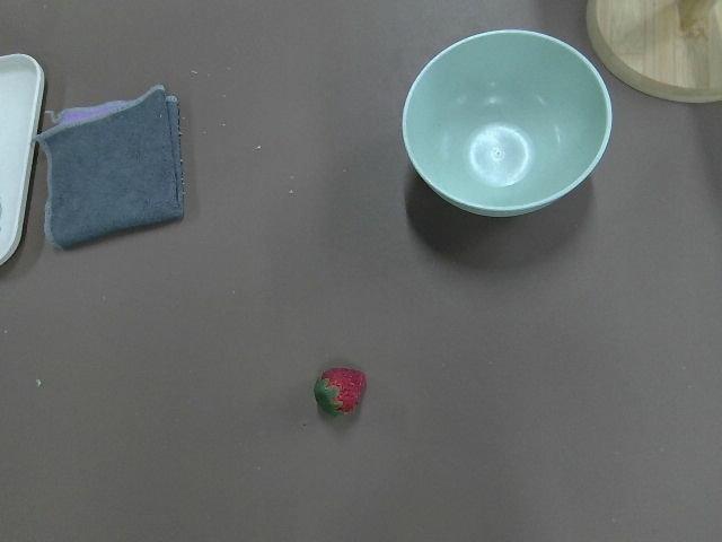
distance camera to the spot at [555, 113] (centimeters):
37.2
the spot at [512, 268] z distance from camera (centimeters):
37.3
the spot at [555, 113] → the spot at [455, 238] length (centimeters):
11.3
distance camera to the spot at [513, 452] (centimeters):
34.2
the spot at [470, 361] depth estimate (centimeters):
36.1
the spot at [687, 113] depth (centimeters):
37.8
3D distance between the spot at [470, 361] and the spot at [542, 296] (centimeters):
6.8
